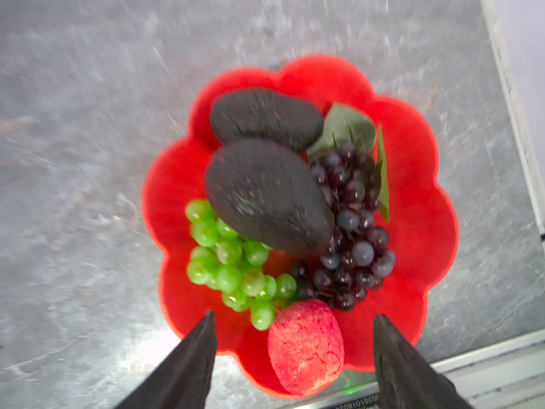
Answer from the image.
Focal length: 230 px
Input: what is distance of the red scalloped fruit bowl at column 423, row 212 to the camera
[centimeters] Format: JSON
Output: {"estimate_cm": 19.5}
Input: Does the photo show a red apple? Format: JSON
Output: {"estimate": true}
